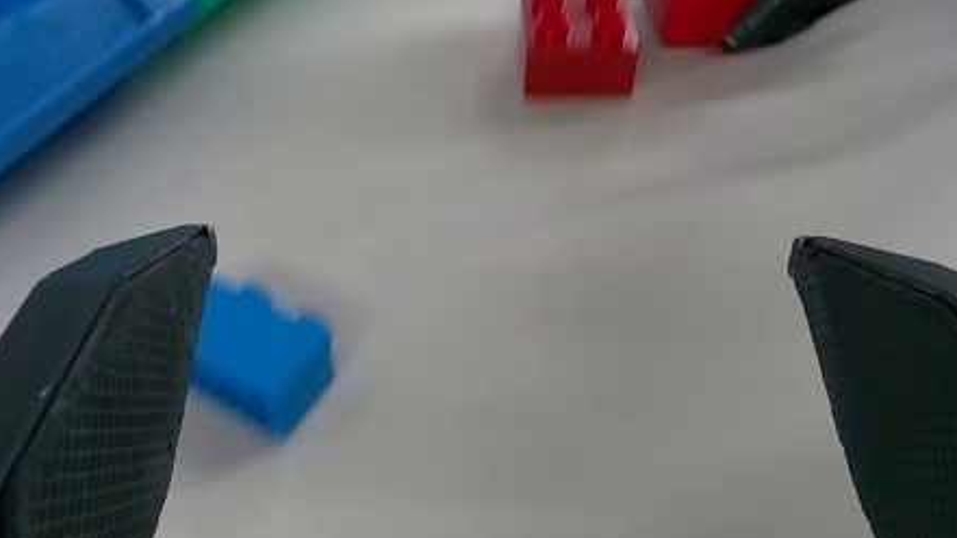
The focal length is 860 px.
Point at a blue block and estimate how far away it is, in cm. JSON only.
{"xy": [263, 361], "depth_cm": 17.4}
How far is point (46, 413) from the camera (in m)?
0.062
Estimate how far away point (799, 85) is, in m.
0.248
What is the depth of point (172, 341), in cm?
8.7
